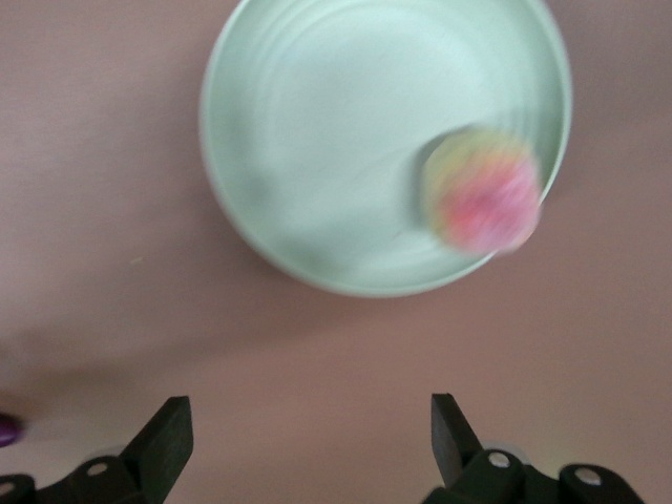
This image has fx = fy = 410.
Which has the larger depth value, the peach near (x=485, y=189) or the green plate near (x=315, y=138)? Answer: the green plate
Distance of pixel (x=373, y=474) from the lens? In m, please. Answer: approx. 0.486 m
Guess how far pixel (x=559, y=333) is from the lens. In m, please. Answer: approx. 0.353 m
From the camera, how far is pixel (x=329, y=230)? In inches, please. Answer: approx. 12.4 in
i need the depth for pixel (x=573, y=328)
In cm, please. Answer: approx. 34.9 cm
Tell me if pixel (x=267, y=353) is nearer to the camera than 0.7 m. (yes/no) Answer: yes
